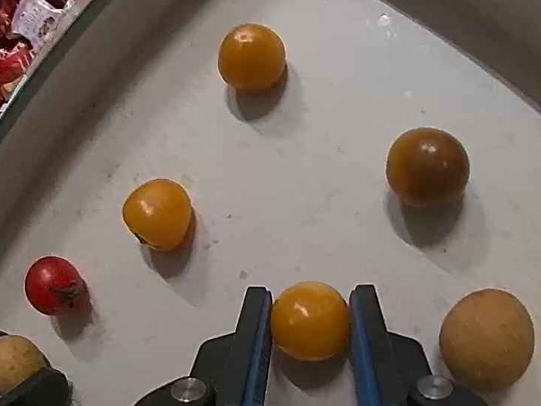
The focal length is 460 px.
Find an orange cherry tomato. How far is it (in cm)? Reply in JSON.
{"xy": [310, 320], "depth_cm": 11.2}
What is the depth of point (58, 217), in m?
0.162
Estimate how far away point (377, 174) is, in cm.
13.6
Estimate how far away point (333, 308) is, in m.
0.114
